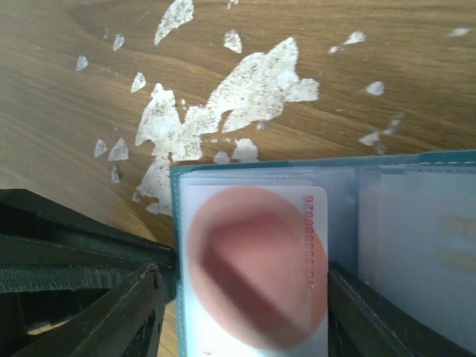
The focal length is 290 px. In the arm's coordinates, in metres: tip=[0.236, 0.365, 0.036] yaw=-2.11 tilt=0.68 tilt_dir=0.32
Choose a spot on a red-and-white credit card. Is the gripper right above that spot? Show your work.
Red-and-white credit card: at (253, 253)
Where the gripper would land: (246, 276)
Gap right in the picture ≈ 0.003 m
Gap up in the picture ≈ 0.007 m
Picture right, in the arm's axes = (cos(yaw), sin(yaw)) = (cos(-2.11), sin(-2.11)) = (-0.513, -0.858)
Picture up, in the arm's axes = (-sin(yaw), cos(yaw)) = (0.858, -0.513)
Move = gap right * picture right + gap up * picture up = 0.003 * (-0.513, -0.858) + 0.007 * (0.858, -0.513) = (0.004, -0.006) m
Goal = tip + move = (0.236, 0.365) + (0.004, -0.006) = (0.240, 0.359) m
Distance to move = sqrt(0.004^2 + (-0.006)^2) = 0.007 m
Lined up (within 0.02 m)? 0.007 < 0.02, so yes
